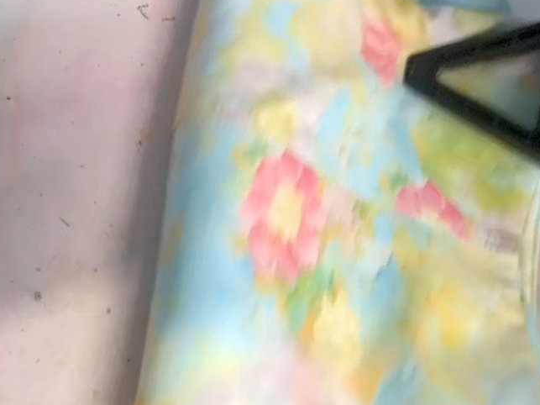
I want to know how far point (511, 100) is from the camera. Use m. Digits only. 0.257
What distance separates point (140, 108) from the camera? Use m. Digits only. 0.227
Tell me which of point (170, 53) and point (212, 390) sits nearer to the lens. point (212, 390)
